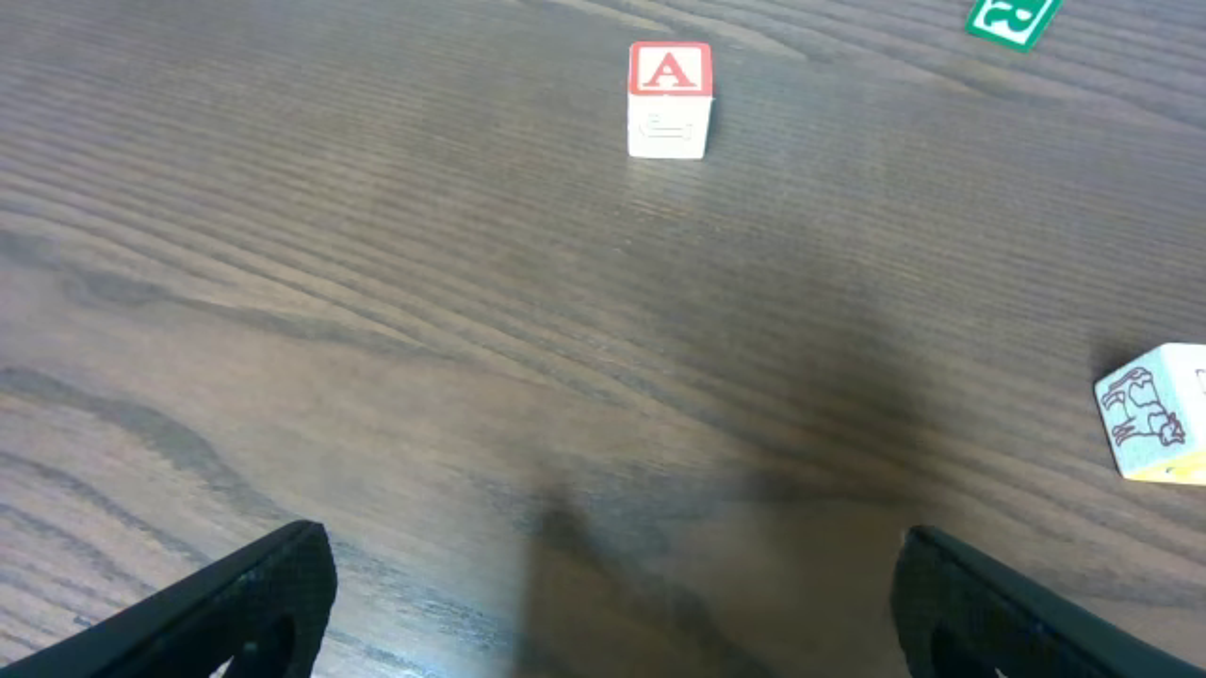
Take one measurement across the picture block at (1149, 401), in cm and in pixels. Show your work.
True size ~ 3.7 cm
Opposite edges: (1149, 351), (1149, 481)
Size in pixels = 481 - 351 = 130 px
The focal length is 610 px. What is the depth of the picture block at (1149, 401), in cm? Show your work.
Depth = focal length * true size / size in pixels = 610 * 3.7 / 130 = 17.4 cm
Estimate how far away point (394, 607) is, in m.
0.17
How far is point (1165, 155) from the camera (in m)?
0.24
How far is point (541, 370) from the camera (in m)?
0.20
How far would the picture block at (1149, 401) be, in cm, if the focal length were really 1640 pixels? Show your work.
Depth = focal length * true size / size in pixels = 1640 * 3.7 / 130 = 46.7 cm
